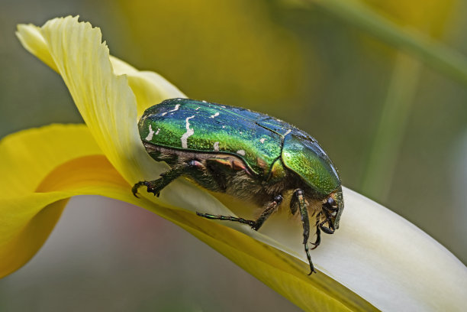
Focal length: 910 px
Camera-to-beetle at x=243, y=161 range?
Around 2.8 inches
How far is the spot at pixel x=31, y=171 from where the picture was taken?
Around 3.3 inches
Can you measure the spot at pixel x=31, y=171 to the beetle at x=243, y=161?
Around 0.9 inches
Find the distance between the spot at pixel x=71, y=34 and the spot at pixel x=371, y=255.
Around 1.1 inches
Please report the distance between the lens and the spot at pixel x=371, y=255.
Around 2.8 inches
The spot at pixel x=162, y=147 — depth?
Around 2.8 inches
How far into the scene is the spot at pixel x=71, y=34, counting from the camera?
Around 2.8 inches
